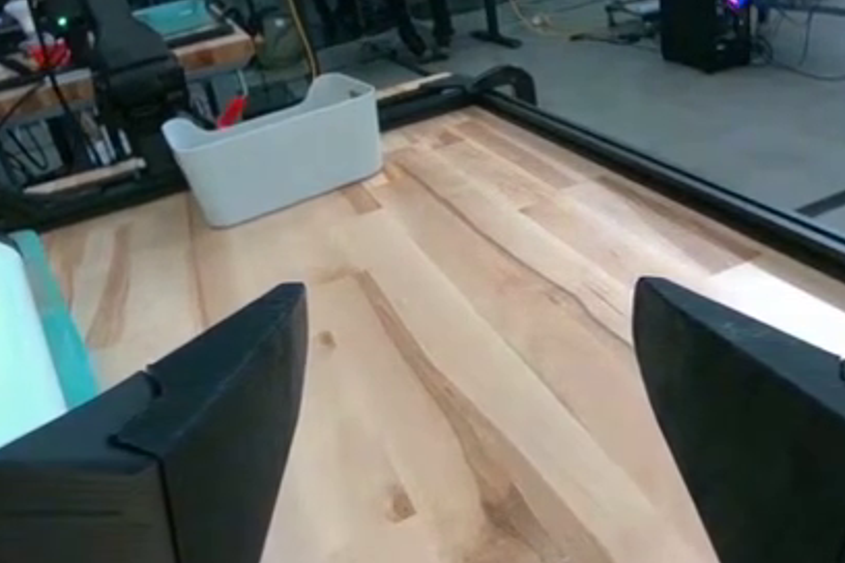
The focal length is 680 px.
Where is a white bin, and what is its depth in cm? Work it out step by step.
Pixel: (261, 164)
Endpoints: (187, 176), (378, 120)
Apparent span = sqrt((378 - 187)^2 + (176 - 120)^2) = 199 px
Real span: about 17.9 cm
Distance = focal length * real span / apparent span = 680 * 17.9 / 199 = 61.2 cm
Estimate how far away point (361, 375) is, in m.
0.388
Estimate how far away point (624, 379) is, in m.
0.345
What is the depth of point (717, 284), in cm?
40.2
